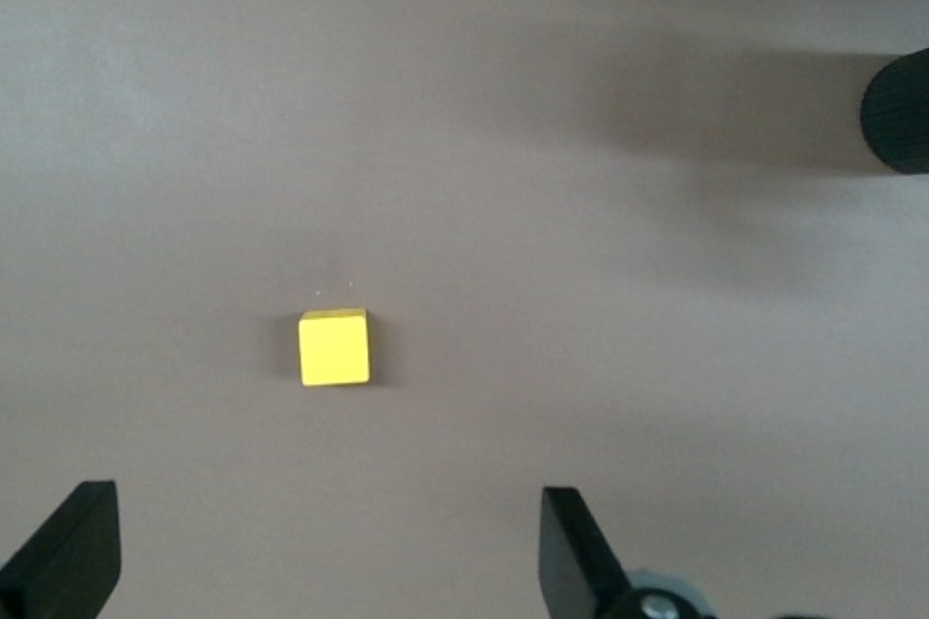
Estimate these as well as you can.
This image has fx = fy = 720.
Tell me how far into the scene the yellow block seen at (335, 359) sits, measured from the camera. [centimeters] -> around 52.6 cm
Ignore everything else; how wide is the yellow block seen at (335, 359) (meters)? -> around 0.049 m
